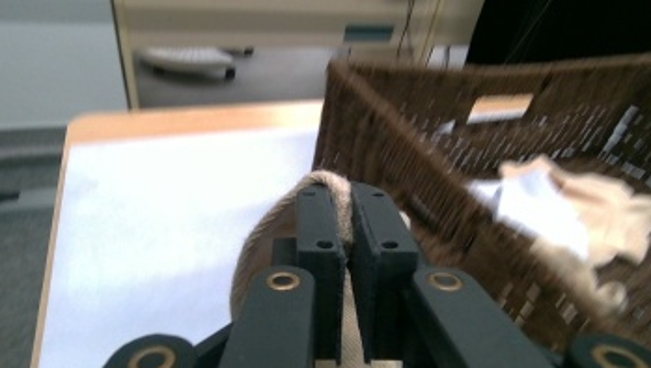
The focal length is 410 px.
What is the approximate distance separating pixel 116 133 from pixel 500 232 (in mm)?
385

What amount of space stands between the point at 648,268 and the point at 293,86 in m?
1.82

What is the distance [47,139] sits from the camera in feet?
4.47

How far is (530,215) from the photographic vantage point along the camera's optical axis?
1.073 feet

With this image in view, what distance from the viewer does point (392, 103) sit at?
34.1cm

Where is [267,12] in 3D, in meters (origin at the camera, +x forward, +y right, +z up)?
(1.432, -0.207, 0.606)

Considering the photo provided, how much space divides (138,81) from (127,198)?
175.0 cm

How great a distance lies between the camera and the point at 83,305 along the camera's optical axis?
24.4 centimetres

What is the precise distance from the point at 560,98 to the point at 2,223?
1347 mm

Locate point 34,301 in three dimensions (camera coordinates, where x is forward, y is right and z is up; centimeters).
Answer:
(91.6, -70.0, -28.2)

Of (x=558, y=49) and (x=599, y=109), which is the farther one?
(x=558, y=49)

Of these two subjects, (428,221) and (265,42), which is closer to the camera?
(428,221)

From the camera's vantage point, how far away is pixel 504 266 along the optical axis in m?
0.17

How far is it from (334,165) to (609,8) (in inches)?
60.79

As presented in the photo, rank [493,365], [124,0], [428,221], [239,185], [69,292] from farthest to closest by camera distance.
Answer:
[124,0] > [239,185] > [69,292] > [428,221] > [493,365]

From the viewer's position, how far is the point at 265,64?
2.21 m

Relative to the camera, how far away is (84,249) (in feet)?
0.92

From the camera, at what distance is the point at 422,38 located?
1752 millimetres

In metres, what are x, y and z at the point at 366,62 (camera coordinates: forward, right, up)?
(0.311, 0.030, 0.092)

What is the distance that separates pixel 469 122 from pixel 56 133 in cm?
146.4

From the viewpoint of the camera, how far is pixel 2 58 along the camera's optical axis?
1.17 metres

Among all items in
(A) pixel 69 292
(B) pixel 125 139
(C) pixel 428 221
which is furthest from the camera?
(B) pixel 125 139

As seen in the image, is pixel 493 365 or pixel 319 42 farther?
pixel 319 42
